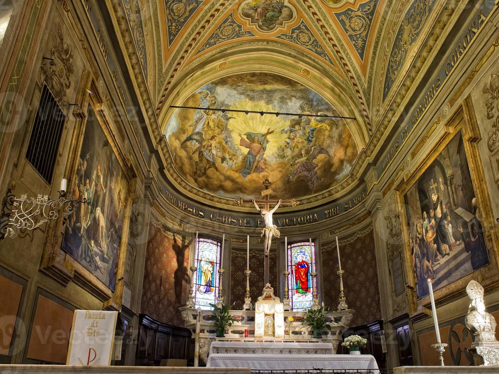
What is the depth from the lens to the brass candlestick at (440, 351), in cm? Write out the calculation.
Edges: (434, 343), (444, 365)
Physical span across the line of sight ~ 29.1 cm
Apparent span = sqrt((444 - 434)**2 + (365 - 343)**2) = 24 px
Focal length ~ 420 px
Depth = focal length * physical span / apparent span = 420 * 29.1 / 24 = 509.2 cm
